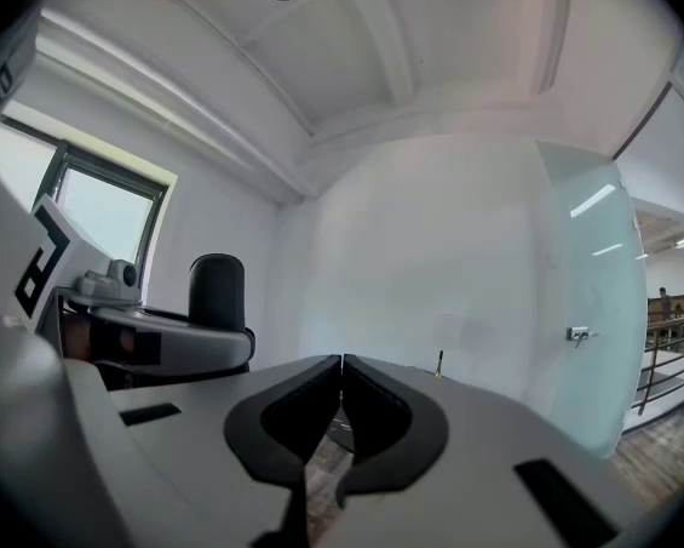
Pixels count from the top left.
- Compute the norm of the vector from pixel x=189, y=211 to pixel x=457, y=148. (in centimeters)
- about 213.7 cm
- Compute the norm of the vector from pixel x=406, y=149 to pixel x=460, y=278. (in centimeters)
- about 113.8 cm
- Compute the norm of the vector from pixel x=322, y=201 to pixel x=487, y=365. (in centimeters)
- about 179.9 cm
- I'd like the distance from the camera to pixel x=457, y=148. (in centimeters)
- about 111.1 cm
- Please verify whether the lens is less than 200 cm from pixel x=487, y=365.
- yep
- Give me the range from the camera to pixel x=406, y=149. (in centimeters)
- about 131.2 cm
